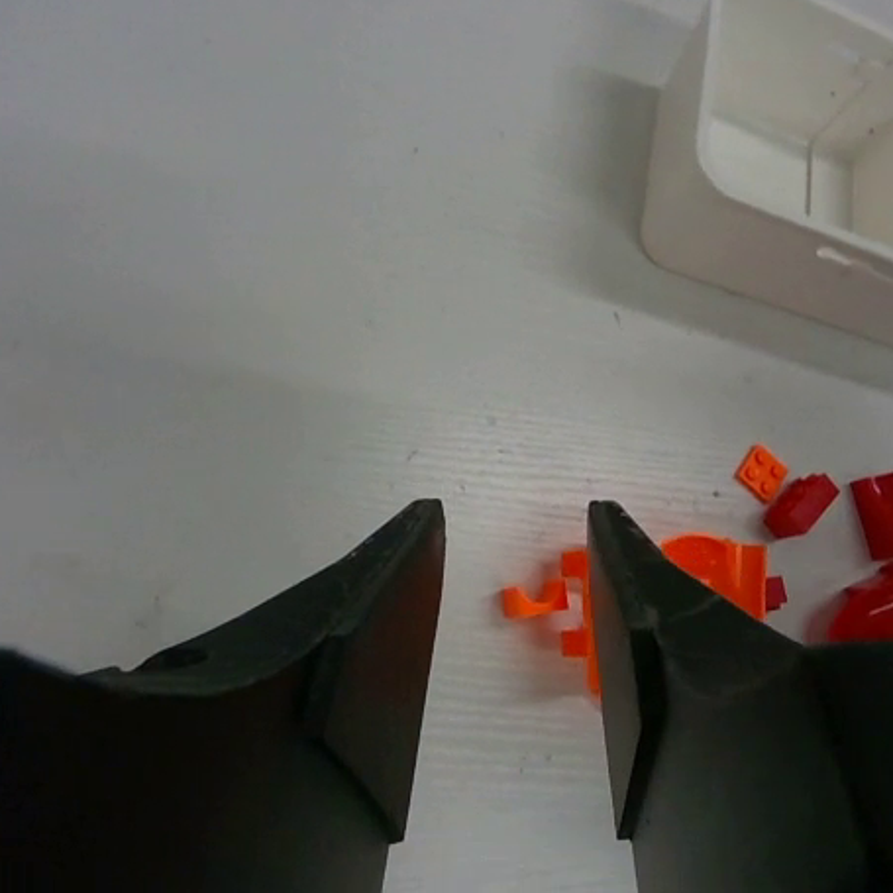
### Where along the depth axis is the small orange lego seen at (762, 472), counting from the camera? (in metres) A rough figure will do. Leave out the unit.
0.29

